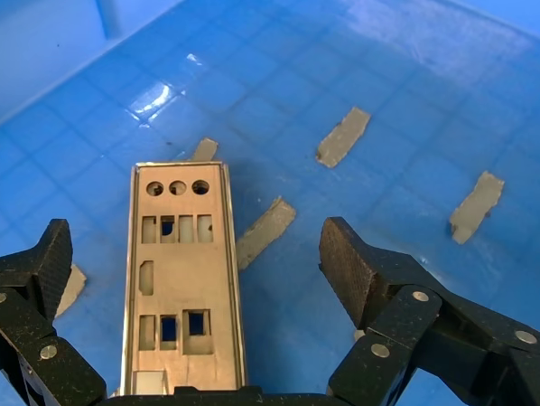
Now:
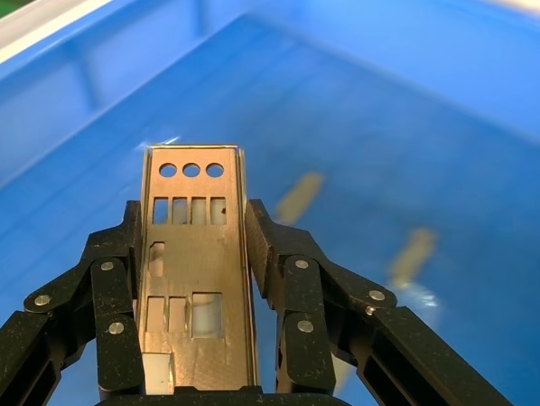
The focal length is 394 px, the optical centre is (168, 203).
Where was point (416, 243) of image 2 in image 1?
[479, 190]
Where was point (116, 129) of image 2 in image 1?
[132, 62]
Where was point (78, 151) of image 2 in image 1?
[89, 85]
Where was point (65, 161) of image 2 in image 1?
[75, 96]
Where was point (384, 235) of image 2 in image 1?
[440, 180]
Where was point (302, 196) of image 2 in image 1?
[345, 136]
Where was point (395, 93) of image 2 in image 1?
[454, 24]
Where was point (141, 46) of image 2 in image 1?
out of view
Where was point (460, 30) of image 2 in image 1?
out of view
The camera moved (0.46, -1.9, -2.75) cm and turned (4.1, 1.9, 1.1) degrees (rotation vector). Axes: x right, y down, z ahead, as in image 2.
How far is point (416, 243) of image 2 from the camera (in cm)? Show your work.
Same point in image 1: (479, 190)
Lens distortion: small
Corrected for the turn = (479, 190) rotated by (-4.1, -1.9, -1.1) degrees = (458, 212)
Shift in x = 458 - 416 = 42 px
Pixels from centre = 458 - 168 = 290 px
Depth = (focal length · move right - pixels from centre · move ahead) / shift = (394 · 0.46 - 290 · (-2.75)) / 42 = (181.24 - (-797.5)) / 42 = 978.74 / 42 = 23.3 cm
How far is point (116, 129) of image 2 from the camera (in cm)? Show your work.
Same point in image 1: (132, 62)
Lens distortion: small
Corrected for the turn = (132, 62) rotated by (-4.1, -1.9, -1.1) degrees = (117, 93)
Shift in y = 93 - 129 = -36 px
Pixels from centre = 93 - 203 = -110 px
Depth = (focal length · move down - pixels from centre · move ahead) / shift = (394 · (-1.9) - (-110) · (-2.75)) / (-36) = (-748.6 - 302.5) / (-36) = -1051.1 / (-36) = 29.2 cm
